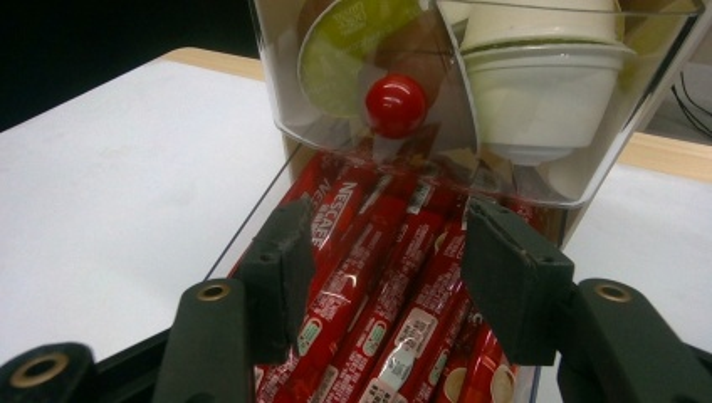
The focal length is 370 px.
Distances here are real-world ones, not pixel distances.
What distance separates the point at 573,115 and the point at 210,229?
228 mm

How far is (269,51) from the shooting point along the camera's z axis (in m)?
0.136

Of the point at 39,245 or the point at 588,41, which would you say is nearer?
the point at 588,41

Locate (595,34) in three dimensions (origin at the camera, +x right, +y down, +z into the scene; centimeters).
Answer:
(6.6, -4.6, 9.9)

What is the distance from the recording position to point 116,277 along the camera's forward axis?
22.9 cm

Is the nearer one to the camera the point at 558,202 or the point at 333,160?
the point at 558,202

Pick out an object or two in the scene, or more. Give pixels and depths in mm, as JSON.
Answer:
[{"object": "green-lidded capsule", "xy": [353, 51], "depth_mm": 123}, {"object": "red knob", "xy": [395, 104], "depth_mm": 98}, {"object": "white cup", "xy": [538, 93], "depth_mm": 107}]

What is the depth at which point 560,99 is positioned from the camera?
106mm

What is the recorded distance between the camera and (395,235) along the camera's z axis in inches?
6.31

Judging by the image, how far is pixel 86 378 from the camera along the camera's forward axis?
0.168 feet

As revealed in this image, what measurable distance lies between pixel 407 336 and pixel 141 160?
0.287m

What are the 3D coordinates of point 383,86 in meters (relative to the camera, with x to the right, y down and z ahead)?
(0.008, -0.031, 0.098)

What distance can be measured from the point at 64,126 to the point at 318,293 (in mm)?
365

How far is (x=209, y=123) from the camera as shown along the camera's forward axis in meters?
0.355

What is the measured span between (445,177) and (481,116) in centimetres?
2.5

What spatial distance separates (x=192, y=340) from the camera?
2.16 inches

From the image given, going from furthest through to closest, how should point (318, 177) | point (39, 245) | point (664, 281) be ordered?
point (39, 245) > point (664, 281) > point (318, 177)

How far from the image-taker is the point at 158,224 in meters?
0.262
